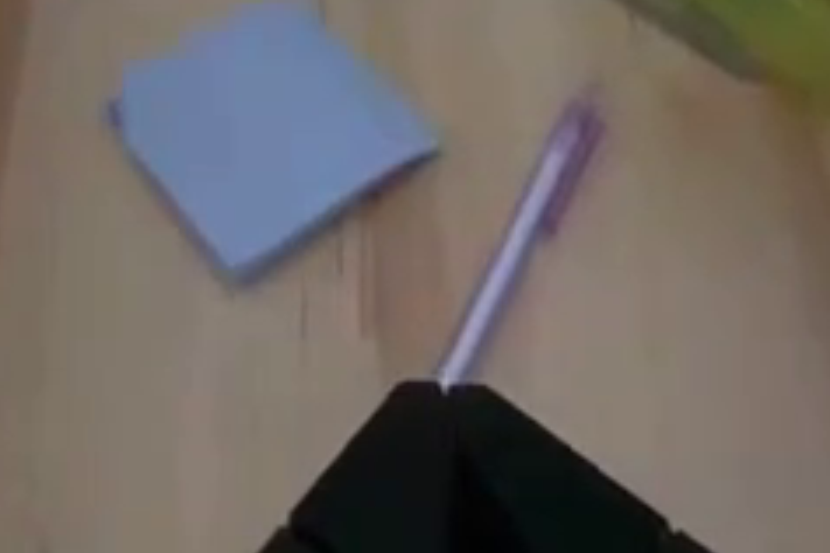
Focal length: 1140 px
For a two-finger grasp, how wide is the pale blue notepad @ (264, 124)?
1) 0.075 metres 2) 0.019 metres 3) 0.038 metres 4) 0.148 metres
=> 1) 0.075 metres
